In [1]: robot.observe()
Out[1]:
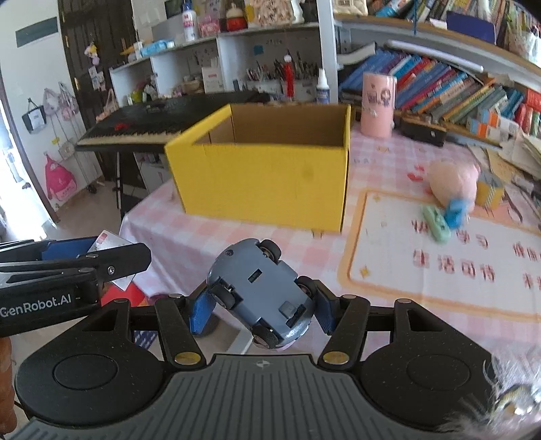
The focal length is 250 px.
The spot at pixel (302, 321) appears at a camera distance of 10.9 cm.
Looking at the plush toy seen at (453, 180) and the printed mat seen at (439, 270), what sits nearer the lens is the printed mat.
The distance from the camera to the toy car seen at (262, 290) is 11.3 cm.
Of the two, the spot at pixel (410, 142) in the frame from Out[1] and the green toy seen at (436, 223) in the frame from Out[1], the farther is the spot at pixel (410, 142) in the frame from Out[1].
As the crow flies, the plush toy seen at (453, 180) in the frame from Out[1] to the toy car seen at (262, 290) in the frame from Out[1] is 35.0 cm.
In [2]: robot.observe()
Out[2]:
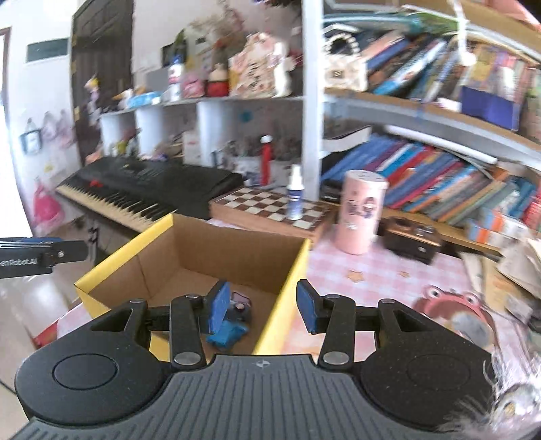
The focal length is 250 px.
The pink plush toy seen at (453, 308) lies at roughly 34.4 cm from the camera.
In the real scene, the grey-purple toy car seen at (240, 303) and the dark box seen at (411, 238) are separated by 37.9 cm, point to point.
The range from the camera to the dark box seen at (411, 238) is 46.8 cm.
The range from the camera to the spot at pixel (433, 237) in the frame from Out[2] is 45.8 cm.
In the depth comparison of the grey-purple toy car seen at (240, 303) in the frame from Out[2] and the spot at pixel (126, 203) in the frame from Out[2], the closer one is the grey-purple toy car seen at (240, 303) in the frame from Out[2].
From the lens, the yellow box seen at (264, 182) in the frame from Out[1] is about 30.3 cm away.
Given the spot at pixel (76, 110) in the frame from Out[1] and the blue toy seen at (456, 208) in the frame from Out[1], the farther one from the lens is the spot at pixel (76, 110) in the frame from Out[1].
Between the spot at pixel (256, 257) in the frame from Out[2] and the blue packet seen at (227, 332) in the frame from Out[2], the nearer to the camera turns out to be the blue packet seen at (227, 332) in the frame from Out[2].
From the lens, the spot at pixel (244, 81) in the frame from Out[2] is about 58.2 cm away.
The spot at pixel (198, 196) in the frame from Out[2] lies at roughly 67.4 cm from the camera.
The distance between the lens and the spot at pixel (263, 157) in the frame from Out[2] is 67.4 cm.
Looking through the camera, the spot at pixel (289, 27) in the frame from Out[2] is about 61.2 cm away.
